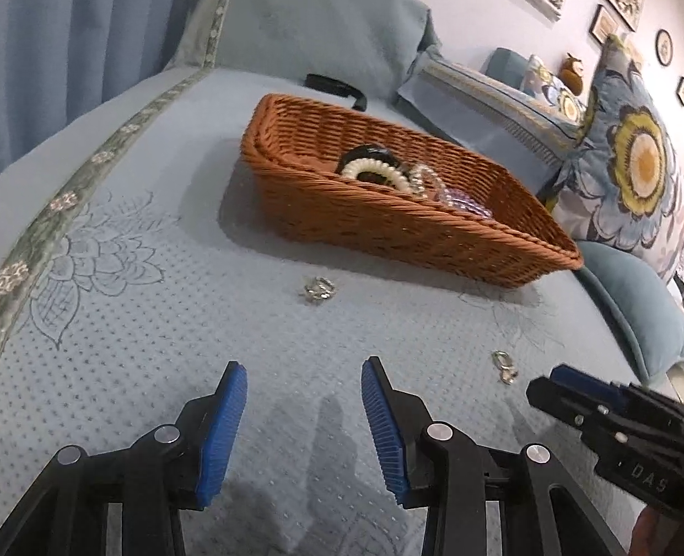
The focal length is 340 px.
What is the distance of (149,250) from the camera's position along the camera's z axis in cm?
18.0

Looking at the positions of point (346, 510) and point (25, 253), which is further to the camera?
point (25, 253)

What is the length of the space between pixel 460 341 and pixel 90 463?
0.666ft

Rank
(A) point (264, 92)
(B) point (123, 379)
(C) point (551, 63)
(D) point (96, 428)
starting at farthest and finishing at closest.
(C) point (551, 63) > (A) point (264, 92) > (B) point (123, 379) > (D) point (96, 428)

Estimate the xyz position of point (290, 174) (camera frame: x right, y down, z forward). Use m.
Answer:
(-0.026, -0.054, 0.169)

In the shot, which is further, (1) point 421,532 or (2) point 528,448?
(1) point 421,532

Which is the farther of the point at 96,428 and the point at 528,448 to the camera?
the point at 96,428

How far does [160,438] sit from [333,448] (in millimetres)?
81

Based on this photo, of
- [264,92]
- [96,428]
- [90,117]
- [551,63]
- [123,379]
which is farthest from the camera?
[551,63]

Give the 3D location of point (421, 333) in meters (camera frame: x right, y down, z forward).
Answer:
(0.049, 0.033, 0.201)

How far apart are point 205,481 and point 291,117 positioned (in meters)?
0.319

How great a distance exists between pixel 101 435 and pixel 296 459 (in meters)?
0.080

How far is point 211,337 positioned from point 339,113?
0.261 m

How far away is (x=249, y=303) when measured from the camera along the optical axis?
17.5 cm

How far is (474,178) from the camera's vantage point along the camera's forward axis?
1.217 ft

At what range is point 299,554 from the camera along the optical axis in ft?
0.302

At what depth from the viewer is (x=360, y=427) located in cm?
14.2

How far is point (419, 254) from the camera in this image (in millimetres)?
244

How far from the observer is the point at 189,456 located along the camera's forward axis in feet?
0.218

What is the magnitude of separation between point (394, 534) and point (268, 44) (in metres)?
1.147

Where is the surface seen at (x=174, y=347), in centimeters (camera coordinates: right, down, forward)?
(-7.7, 3.2, 14.0)

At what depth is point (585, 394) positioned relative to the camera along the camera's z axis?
13.9 centimetres

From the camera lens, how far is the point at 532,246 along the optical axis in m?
0.214
